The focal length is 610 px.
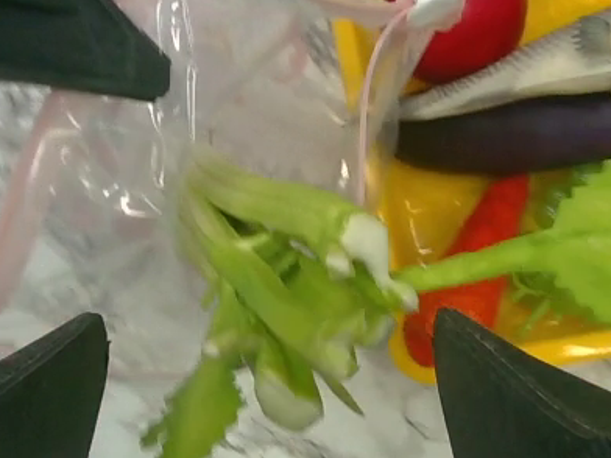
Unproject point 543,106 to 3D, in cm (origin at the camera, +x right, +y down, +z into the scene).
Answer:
(11.5, -5.9, 29.8)

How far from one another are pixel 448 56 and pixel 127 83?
7.32 inches

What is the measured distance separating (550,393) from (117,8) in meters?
0.169

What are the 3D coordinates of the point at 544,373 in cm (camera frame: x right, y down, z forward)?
(3.9, 2.3, 9.9)

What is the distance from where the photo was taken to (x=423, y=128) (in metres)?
0.330

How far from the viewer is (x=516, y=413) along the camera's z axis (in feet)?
0.308

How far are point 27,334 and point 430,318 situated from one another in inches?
10.85

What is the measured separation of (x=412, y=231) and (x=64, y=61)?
0.227 m

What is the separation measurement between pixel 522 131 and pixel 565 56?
4.5cm

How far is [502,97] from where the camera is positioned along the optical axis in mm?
288

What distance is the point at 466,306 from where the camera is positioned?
26.9 cm

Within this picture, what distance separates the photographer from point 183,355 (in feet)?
1.237

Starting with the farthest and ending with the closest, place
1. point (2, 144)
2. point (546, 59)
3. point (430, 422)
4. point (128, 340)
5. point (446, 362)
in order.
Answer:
point (2, 144) → point (128, 340) → point (430, 422) → point (546, 59) → point (446, 362)

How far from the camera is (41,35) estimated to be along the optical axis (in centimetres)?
18.4

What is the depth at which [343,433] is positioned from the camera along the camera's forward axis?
34.8cm

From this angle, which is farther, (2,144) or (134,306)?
(2,144)

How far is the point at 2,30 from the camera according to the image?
0.180 m

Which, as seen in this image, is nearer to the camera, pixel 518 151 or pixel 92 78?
pixel 92 78

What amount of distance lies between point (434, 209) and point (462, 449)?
0.814 ft

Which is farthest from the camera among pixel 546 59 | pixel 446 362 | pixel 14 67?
pixel 546 59

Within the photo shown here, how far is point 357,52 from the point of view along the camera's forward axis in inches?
13.05

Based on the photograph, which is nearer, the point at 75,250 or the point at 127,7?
the point at 127,7

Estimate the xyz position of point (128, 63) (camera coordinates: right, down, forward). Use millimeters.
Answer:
(-57, -53, 197)
